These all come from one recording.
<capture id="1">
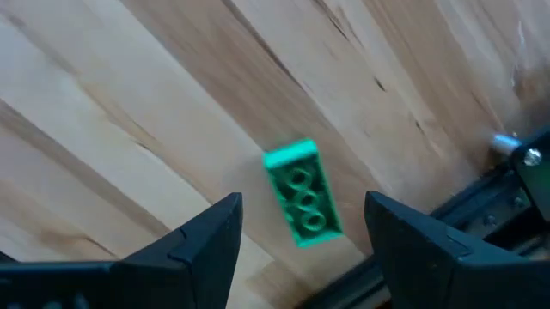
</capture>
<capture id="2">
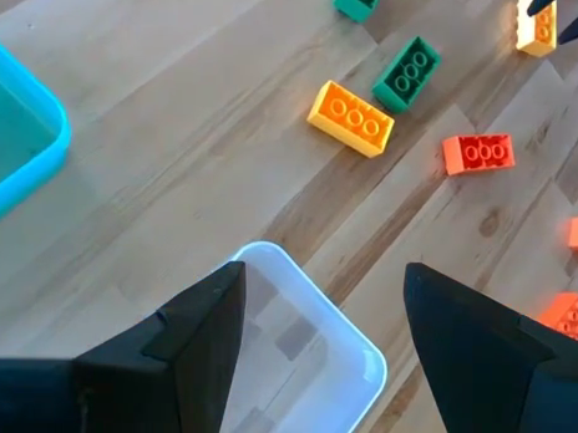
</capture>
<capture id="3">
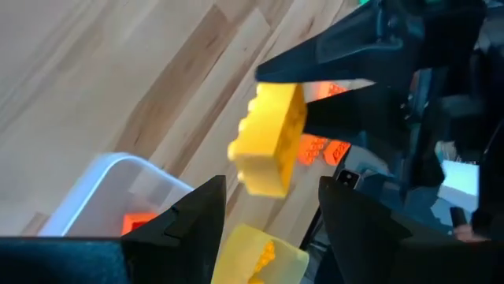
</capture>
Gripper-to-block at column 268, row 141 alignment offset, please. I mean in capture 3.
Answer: 3 mm to the left / 15 mm up
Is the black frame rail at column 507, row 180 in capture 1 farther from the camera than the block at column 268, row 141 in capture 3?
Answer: Yes
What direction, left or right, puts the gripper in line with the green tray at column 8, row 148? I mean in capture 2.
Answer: Left
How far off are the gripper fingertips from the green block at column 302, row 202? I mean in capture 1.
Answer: 68 mm
